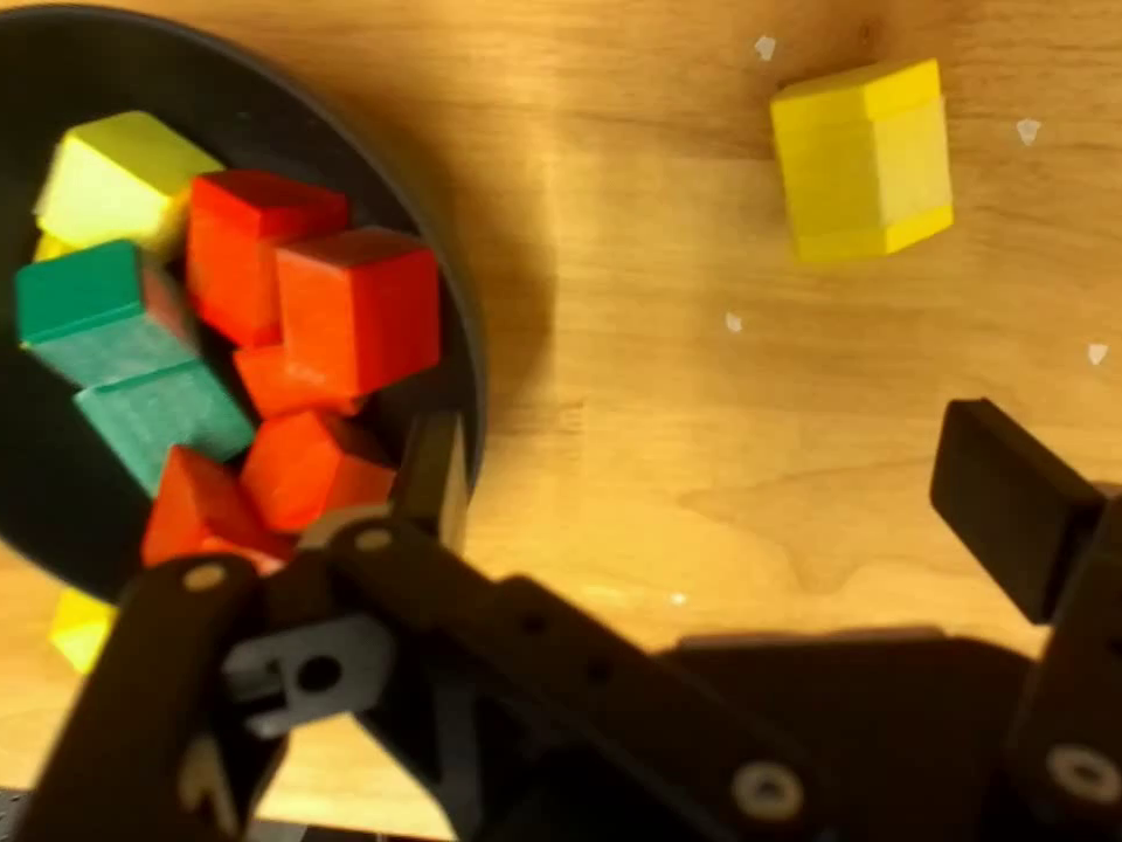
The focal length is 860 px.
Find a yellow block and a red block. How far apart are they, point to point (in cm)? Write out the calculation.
Yellow block: at (120, 177), depth ≈ 22.9 cm
Red block: at (361, 311), depth ≈ 22.3 cm
Gap in the image plane ≈ 7.5 cm
Depth gap = 22.9 - 22.3 = 0.6 cm
Distance = √(gap in the image plane² + depth gap²) = √(7.5² + 0.6²) = 7.5 cm
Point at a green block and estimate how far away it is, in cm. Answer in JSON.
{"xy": [150, 415], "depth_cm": 25.1}
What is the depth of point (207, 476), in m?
0.255
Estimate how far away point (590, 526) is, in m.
0.292
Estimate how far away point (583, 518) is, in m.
0.292
